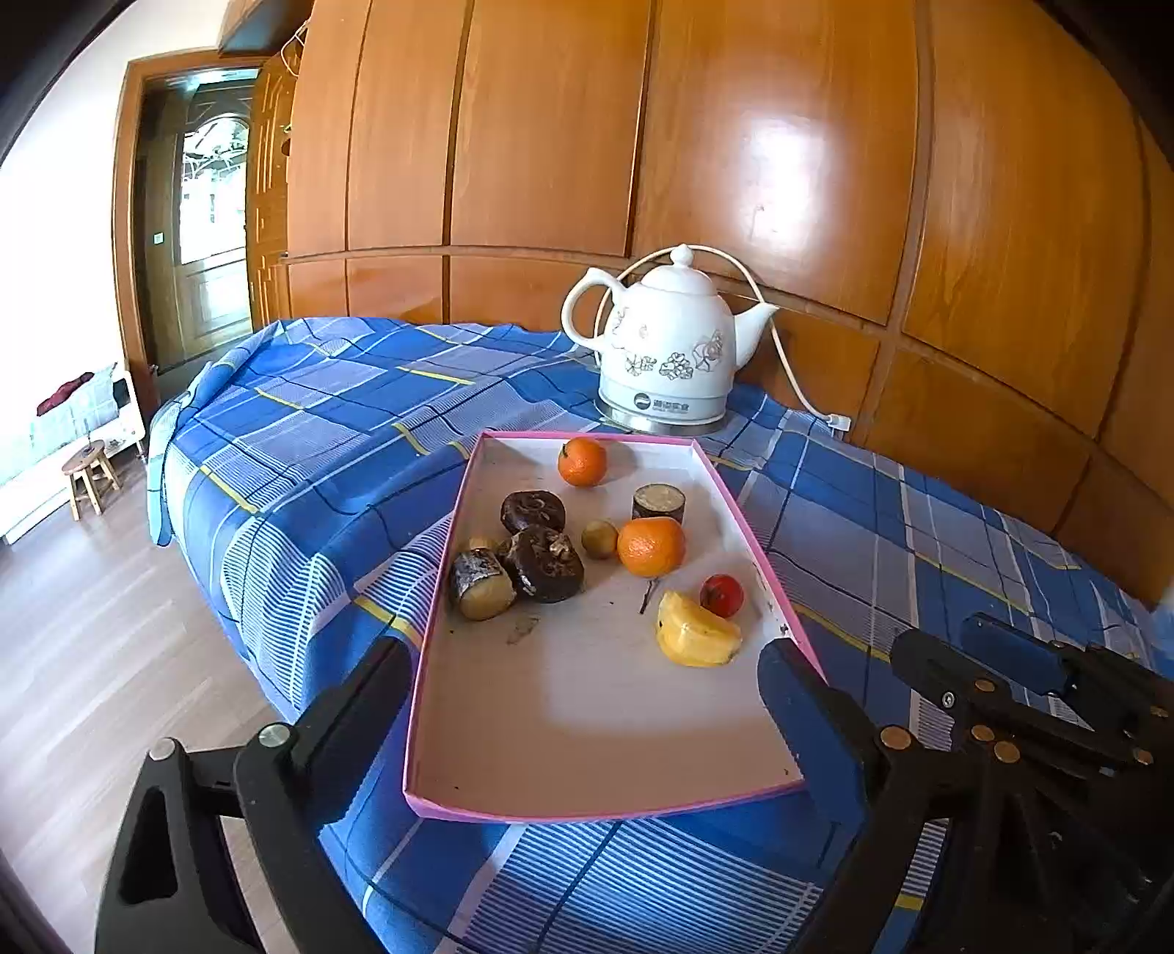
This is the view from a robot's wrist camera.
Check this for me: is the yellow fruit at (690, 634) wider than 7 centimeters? No.
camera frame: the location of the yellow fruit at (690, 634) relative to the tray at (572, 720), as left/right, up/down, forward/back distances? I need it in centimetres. 5.7 centimeters right, then 3.7 centimeters up, then 1.7 centimeters forward.
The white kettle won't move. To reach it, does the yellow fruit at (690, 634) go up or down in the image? Up.
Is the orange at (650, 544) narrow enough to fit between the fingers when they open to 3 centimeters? No.
